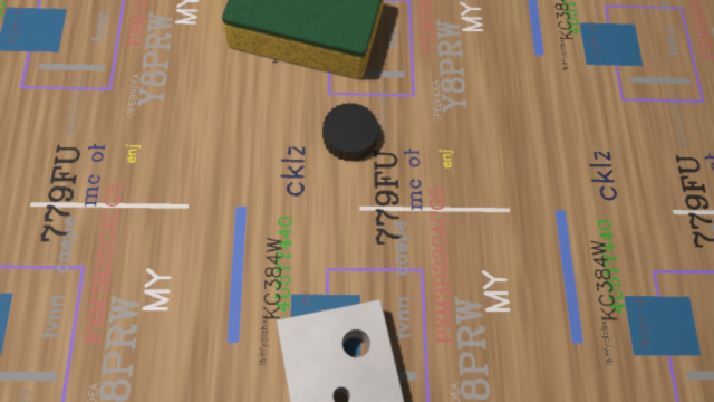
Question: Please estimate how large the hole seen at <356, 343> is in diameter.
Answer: 0.7 in

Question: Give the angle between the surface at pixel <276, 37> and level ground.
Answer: 88 degrees

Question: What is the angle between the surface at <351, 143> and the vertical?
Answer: 90 degrees

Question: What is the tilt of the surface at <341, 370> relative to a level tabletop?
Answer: 0 degrees

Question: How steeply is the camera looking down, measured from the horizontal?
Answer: 67 degrees

